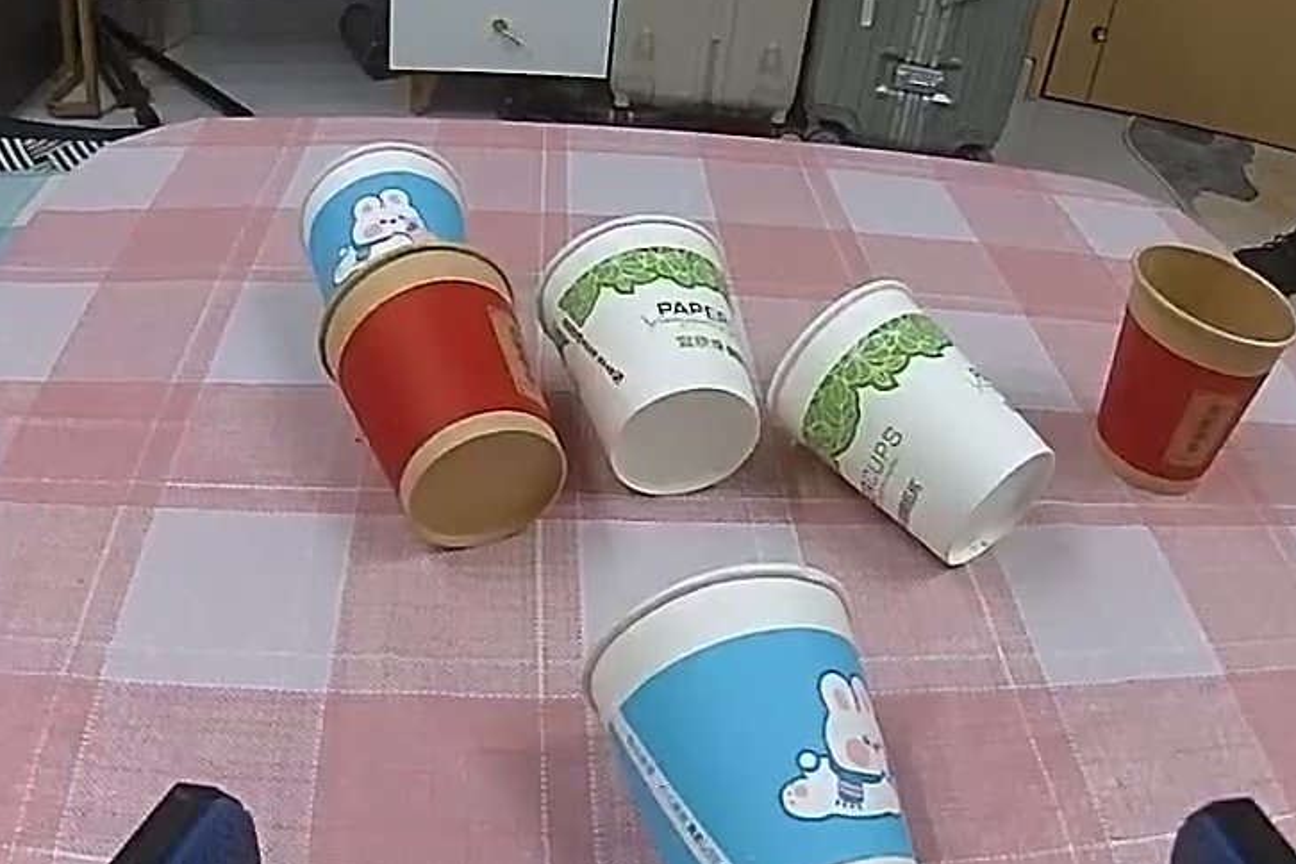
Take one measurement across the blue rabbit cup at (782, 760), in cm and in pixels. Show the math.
Real size ≈ 6.2 cm
Edges: (640, 818), (878, 721)
Apparent size = √((878 - 640)² + (818 - 721)²) = 257 px
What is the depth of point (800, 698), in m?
0.252
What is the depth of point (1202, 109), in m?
2.298
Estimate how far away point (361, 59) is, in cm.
187.0
